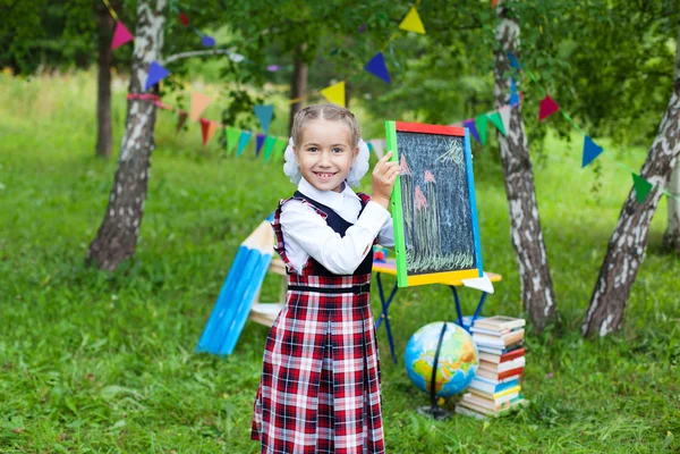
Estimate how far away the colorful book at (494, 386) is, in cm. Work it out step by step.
Endpoints: (470, 383), (517, 385)
True size: about 28.9 cm
Size in the image = sqrt((517 - 470)^2 + (385 - 383)^2) = 47 px
Focal length: about 720 px
Depth = focal length * true size / size in the image = 720 * 28.9 / 47 = 442.7 cm
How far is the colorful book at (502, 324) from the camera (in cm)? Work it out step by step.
Endpoints: (473, 323), (525, 323)
True size: about 32.4 cm
Size in the image = 525 - 473 = 52 px
Depth = focal length * true size / size in the image = 720 * 32.4 / 52 = 448.6 cm
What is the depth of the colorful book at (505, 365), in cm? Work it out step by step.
Endpoints: (478, 366), (525, 363)
True size: about 28.4 cm
Size in the image = sqrt((525 - 478)^2 + (366 - 363)^2) = 47 px
Depth = focal length * true size / size in the image = 720 * 28.4 / 47 = 435.1 cm
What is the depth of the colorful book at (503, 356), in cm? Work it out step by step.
Endpoints: (479, 357), (524, 354)
True size: about 27.7 cm
Size in the image = sqrt((524 - 479)^2 + (357 - 354)^2) = 45 px
Depth = focal length * true size / size in the image = 720 * 27.7 / 45 = 443.2 cm
